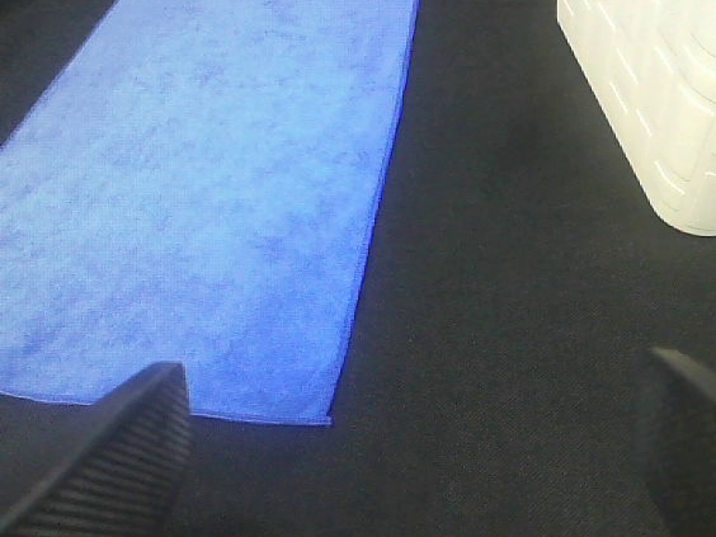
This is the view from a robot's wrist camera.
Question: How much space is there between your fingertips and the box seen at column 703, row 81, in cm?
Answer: Approximately 28.3 centimeters.

